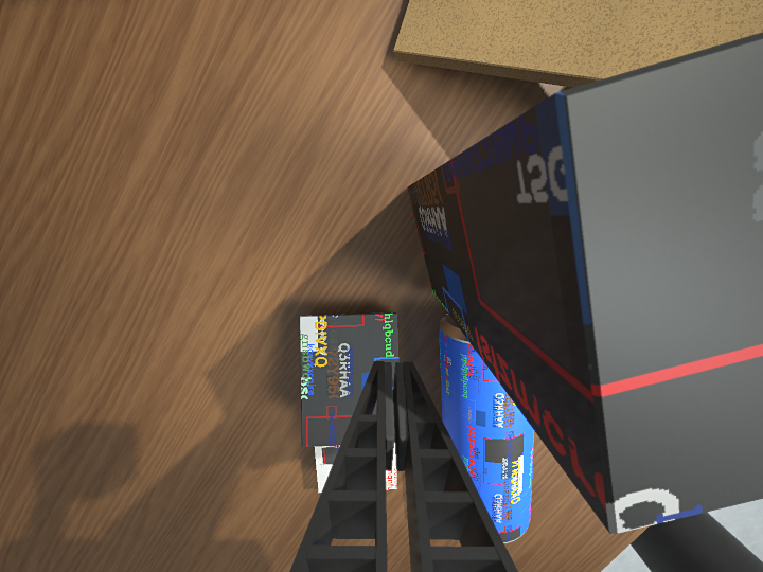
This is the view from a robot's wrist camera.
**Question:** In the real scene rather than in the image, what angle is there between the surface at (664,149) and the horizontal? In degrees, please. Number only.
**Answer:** 0

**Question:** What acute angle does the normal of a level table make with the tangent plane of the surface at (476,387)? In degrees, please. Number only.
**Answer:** 59

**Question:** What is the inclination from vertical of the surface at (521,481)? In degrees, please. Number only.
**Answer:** 63

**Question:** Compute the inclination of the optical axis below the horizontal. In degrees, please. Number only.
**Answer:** 76

